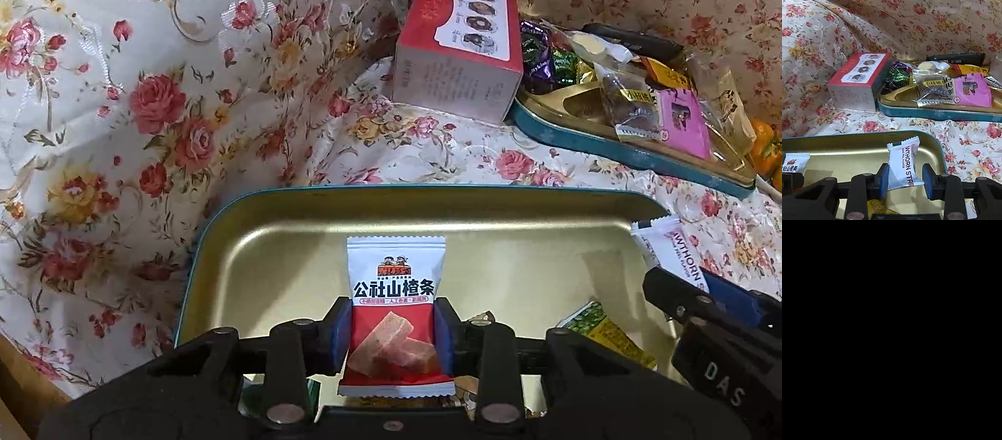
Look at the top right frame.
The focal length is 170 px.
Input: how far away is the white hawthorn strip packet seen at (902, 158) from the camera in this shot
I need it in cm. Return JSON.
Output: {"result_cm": 14.7}
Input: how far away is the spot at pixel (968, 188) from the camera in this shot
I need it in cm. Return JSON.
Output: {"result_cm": 7.8}
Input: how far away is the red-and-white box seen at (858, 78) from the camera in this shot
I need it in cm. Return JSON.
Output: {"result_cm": 32.0}
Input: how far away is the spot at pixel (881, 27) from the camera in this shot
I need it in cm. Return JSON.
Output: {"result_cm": 39.7}
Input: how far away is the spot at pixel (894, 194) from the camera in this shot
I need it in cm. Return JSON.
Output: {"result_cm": 19.1}
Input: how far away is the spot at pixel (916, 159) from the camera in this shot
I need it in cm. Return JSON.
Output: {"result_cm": 22.7}
